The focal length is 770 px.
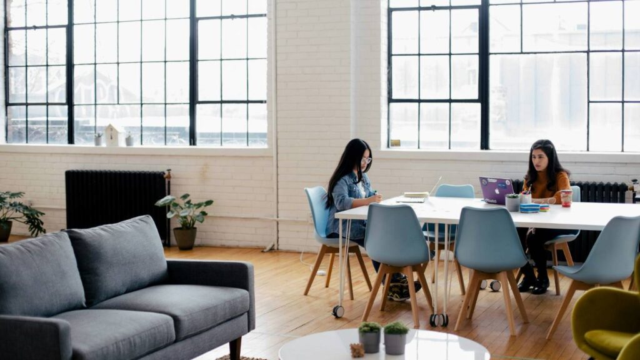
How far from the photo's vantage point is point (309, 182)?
820 cm

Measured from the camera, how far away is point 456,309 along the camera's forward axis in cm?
575

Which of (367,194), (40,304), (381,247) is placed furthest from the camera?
(367,194)

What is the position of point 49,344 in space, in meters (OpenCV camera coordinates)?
(-1.12, 0.68, 3.19)

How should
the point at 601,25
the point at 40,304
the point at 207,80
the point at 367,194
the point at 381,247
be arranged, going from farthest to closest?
1. the point at 207,80
2. the point at 601,25
3. the point at 367,194
4. the point at 381,247
5. the point at 40,304

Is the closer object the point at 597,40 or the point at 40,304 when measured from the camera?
the point at 40,304

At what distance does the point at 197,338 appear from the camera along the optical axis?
4039 mm

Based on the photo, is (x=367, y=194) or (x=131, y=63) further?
(x=131, y=63)

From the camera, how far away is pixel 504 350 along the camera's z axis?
15.4ft

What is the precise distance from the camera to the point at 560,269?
15.9 feet

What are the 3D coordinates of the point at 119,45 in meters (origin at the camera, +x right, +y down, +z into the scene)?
(-2.41, -1.62, 9.30)

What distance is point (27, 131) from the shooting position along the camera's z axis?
985 centimetres

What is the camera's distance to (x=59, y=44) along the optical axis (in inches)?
379

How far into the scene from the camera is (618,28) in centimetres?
745

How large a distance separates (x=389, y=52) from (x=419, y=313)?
3.48 meters

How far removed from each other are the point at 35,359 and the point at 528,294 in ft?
13.7

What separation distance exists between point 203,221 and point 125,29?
2.57 m

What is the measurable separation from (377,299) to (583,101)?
310 centimetres

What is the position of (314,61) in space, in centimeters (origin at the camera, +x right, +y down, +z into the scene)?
(-6, -124, 806)

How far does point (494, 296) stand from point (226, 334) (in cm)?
272

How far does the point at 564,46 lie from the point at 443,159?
162cm

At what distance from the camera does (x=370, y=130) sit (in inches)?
318

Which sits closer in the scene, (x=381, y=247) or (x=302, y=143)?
(x=381, y=247)
